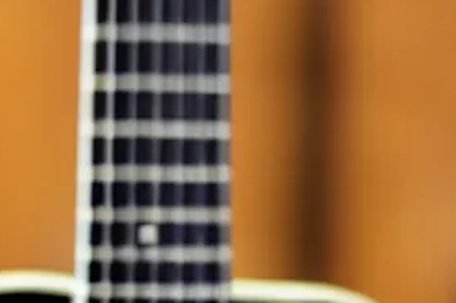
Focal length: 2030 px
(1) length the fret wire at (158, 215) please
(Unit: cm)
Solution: Roughly 5.6 cm.
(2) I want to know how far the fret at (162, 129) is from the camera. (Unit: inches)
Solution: Roughly 29.5 in.
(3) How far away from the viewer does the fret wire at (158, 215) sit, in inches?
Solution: Close to 29.5 in.
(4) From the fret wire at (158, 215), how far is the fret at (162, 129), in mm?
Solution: It's about 32 mm.
